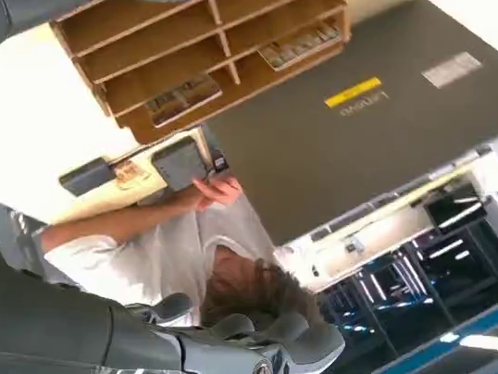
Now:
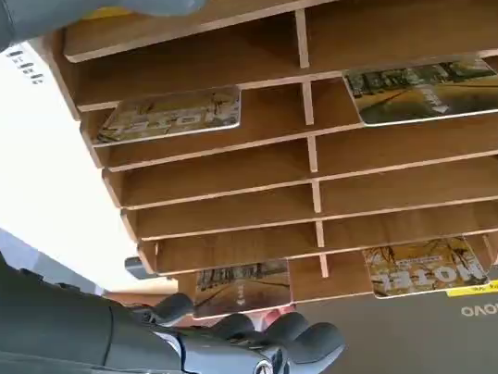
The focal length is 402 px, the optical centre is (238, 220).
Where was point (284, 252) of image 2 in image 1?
[203, 67]
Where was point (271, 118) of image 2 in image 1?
out of view
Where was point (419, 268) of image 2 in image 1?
[297, 45]
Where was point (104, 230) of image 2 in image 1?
[32, 146]
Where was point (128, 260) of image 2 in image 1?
[61, 177]
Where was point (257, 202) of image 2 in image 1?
[172, 28]
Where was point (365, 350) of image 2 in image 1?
[282, 162]
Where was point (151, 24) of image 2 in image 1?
out of view
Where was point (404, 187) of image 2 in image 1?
out of view
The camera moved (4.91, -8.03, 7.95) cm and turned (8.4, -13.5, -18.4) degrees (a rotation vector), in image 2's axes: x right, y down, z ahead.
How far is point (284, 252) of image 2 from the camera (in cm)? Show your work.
In image 1: (203, 67)
Lens distortion: small
Corrected for the turn = (203, 67) rotated by (-8.4, 13.5, 18.4) degrees = (336, 140)
Parallax in y = 140 - 252 = -112 px
Pixels from centre = 140 - 220 = -80 px
Depth = (focal length * move down - pixels from centre * move ahead) / parallax = (402 * (-8.03) - (-80) * 7.95) / (-112) = (-3228.06 - (-636)) / (-112) = -2592.06 / (-112) = 23.1 cm
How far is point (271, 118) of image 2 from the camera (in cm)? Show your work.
In image 1: out of view, so can't triangulate
Estimated depth: about 18.6 cm
